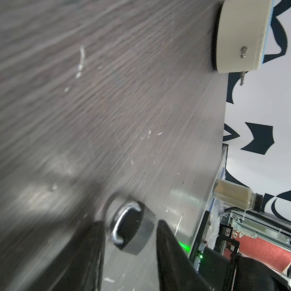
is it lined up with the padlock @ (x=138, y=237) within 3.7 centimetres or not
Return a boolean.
true

